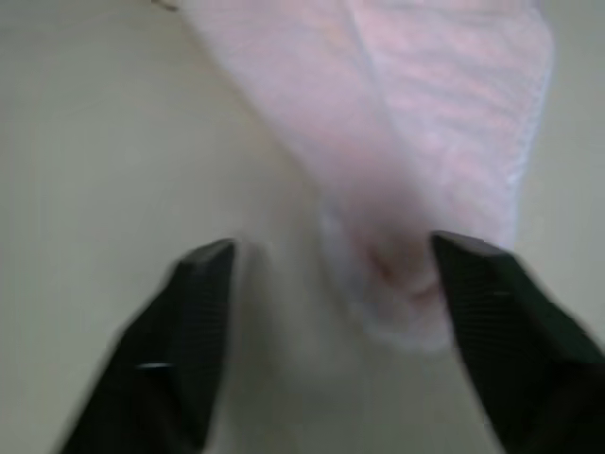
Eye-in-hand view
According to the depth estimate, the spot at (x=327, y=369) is 10.4cm from the camera.
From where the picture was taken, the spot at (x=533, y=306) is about 6.6cm away.
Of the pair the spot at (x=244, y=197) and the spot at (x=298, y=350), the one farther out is the spot at (x=244, y=197).
